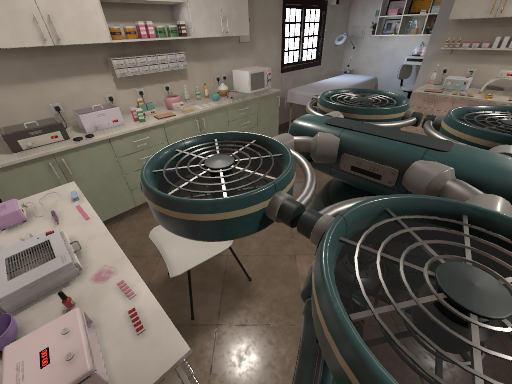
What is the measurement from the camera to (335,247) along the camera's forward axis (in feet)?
0.734

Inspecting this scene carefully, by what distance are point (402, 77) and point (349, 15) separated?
1680 millimetres

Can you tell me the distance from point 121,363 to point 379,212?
0.810m

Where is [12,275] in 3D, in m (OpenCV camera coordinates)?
(-0.869, 0.298, 0.837)

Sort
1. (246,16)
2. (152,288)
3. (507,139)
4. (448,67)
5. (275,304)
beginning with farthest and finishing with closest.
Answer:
(448,67) → (246,16) → (152,288) → (275,304) → (507,139)

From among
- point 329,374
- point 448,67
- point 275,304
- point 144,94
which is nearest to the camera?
point 329,374

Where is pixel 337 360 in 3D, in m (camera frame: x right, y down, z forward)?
(0.057, 0.118, 0.165)

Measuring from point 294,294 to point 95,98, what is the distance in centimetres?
252.1

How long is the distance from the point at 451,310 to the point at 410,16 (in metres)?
5.558

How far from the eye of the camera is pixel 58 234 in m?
1.004

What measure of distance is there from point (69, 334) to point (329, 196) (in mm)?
776

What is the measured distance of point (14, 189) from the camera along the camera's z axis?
169.8 cm

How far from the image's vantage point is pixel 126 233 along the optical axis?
2.226 metres

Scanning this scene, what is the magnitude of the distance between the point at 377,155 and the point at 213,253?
117.7 cm

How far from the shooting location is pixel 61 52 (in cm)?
198.2

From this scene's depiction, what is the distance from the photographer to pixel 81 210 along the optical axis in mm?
1257

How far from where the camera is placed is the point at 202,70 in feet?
9.604

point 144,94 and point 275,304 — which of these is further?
point 144,94

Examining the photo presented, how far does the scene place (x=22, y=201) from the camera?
53.22 inches

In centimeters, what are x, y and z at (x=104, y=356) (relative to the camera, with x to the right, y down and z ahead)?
(-44.3, 48.1, 68.6)

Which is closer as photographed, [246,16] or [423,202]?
[423,202]

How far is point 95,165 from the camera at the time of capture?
2009 millimetres

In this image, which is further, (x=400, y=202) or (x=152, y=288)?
(x=152, y=288)
